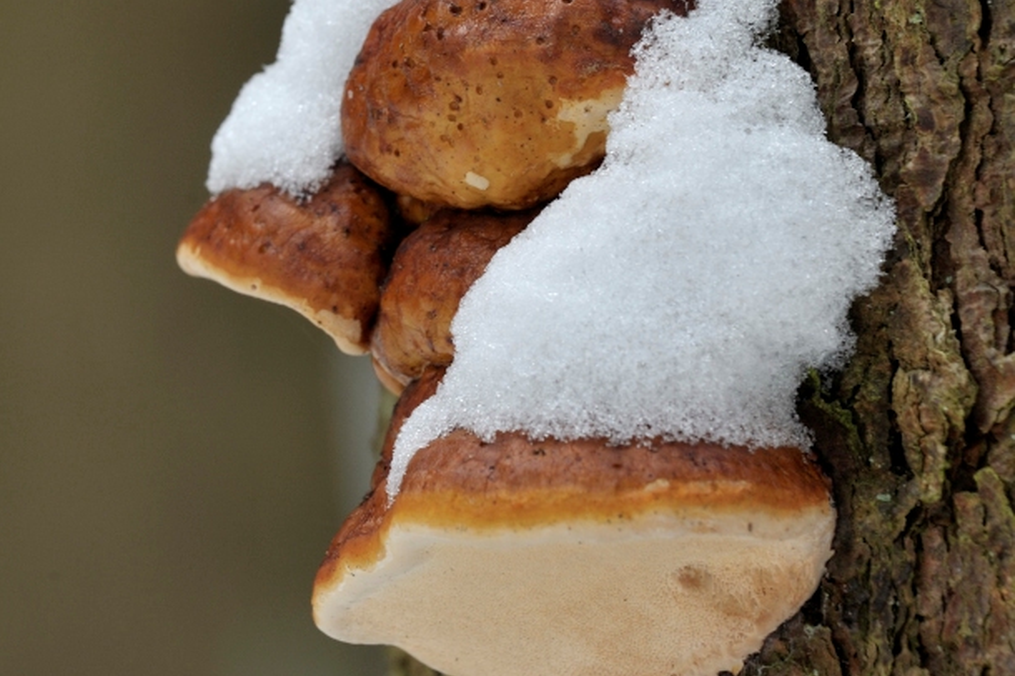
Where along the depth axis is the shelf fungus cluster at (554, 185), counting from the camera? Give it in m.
Approximately 0.333 m.
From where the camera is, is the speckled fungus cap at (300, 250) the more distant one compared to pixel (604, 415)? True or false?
True.
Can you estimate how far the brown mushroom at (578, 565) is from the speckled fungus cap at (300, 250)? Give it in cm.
Approximately 8.8 cm.
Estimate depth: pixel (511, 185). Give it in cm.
Approximately 33.1 cm.
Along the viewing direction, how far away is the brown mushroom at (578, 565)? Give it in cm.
Approximately 31.5 cm.
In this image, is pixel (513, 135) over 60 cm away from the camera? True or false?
False.
